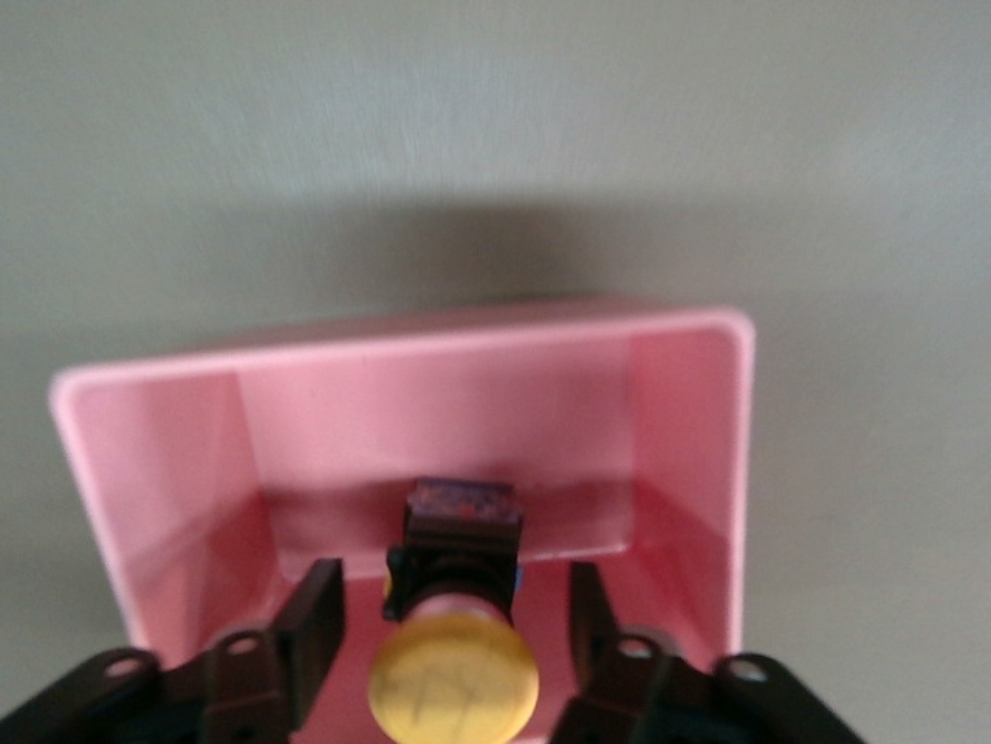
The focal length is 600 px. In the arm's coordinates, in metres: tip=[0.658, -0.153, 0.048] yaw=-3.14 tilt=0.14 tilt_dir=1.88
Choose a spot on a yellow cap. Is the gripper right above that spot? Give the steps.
Yellow cap: pixel (456, 681)
Where the gripper would land: (459, 592)
Gap right in the picture ≈ -0.001 m
Gap up in the picture ≈ 0.000 m
Picture right, in the arm's axes = (cos(yaw), sin(yaw)) = (cos(-3.14), sin(-3.14)) = (-1.000, -0.002)
Picture up, in the arm's axes = (-sin(yaw), cos(yaw)) = (0.002, -1.000)
Move = gap right × picture right + gap up × picture up = -0.001 × (-1.000, -0.002) + 0.000 × (0.002, -1.000) = (0.001, 0.000) m
Target = tip + move = (0.658, -0.153) + (0.001, 0.000) = (0.659, -0.153) m
Length of the move = √(0.001² + 0.000²) = 0.001 m
Lined up (within 0.02 m)? 0.001 < 0.02, so yes
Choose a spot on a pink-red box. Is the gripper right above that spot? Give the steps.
Pink-red box: pixel (245, 461)
Where the gripper would land: (459, 592)
Gap right in the picture ≈ -0.069 m
Gap up in the picture ≈ 0.025 m
Picture right, in the arm's axes = (cos(yaw), sin(yaw)) = (cos(-3.14), sin(-3.14)) = (-1.000, -0.002)
Picture up, in the arm's axes = (-sin(yaw), cos(yaw)) = (0.002, -1.000)
Move = gap right × picture right + gap up × picture up = -0.069 × (-1.000, -0.002) + 0.025 × (0.002, -1.000) = (0.069, -0.025) m
Target = tip + move = (0.658, -0.153) + (0.069, -0.025) = (0.727, -0.178) m
Length of the move = √(0.069² + (-0.025)²) = 0.073 m
Lined up (within 0.02 m)? 0.073 ≥ 0.02, so no
